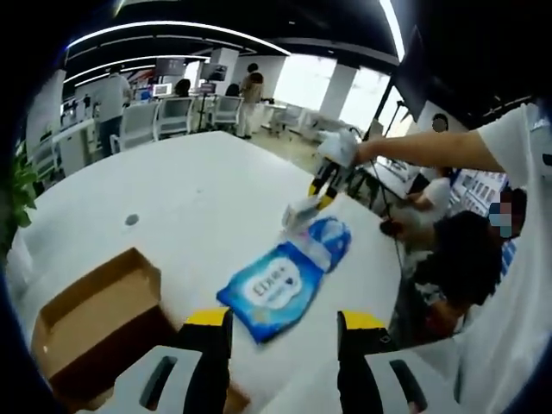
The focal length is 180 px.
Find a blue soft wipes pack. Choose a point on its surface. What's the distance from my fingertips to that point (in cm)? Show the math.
Where the fingertips would meet: at (281, 295), depth ≈ 12.4 cm
Blue soft wipes pack: at (269, 293), depth ≈ 28.0 cm
Forward = object depth - fingertip depth = 28.0 - 12.4 = 15.6 cm
Right of the fingertips ≈ -2.3 cm
Down from the fingertips ≈ 5.9 cm
Distance = √(forward² + right² + down²) = √(15.6² + (-2.3)² + 5.9²) = 16.8 cm
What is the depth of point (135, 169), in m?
0.49
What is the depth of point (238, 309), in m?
0.25
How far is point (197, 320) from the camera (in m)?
0.08
